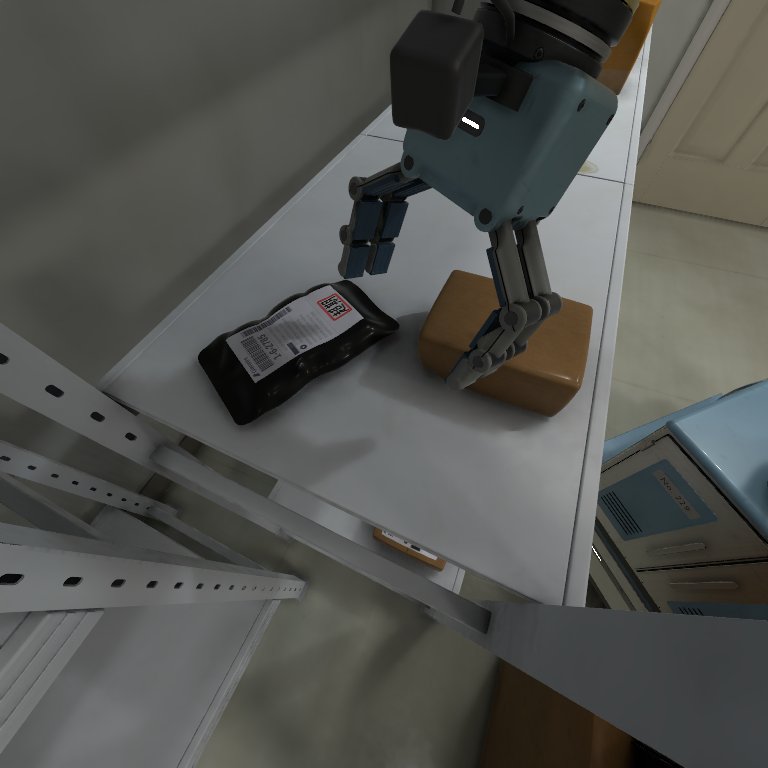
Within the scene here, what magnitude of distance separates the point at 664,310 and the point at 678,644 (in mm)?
1774

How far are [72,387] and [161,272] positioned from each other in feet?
2.091

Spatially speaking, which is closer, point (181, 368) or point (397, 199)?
point (397, 199)

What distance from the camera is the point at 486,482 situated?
0.966ft

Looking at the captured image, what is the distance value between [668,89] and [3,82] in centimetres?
223.7

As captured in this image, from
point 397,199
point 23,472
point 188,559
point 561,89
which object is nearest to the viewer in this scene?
point 561,89

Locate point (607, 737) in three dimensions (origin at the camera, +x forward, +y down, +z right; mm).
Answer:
(440, 464, 293)

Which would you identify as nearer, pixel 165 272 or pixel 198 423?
pixel 198 423

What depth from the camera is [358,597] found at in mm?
910

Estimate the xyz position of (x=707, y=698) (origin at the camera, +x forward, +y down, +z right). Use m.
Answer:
(0.097, 0.091, 0.094)

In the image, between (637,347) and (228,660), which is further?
(637,347)

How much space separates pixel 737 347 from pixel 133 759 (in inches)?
84.62

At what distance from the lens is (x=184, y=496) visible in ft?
3.484

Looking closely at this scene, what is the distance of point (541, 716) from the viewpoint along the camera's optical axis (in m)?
0.571

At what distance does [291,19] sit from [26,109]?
2.446 feet

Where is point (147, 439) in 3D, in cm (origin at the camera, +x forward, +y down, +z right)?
(39.8, 6.6, -28.1)

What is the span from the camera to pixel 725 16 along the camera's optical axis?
128.6 centimetres

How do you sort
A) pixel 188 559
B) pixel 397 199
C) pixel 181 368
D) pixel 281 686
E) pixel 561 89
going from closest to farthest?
1. pixel 561 89
2. pixel 397 199
3. pixel 181 368
4. pixel 188 559
5. pixel 281 686

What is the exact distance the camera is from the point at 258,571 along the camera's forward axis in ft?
2.147

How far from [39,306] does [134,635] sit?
681mm

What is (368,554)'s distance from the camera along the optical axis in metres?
0.347

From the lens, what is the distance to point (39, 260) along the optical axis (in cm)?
60.0

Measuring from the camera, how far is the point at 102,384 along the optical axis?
0.357 meters
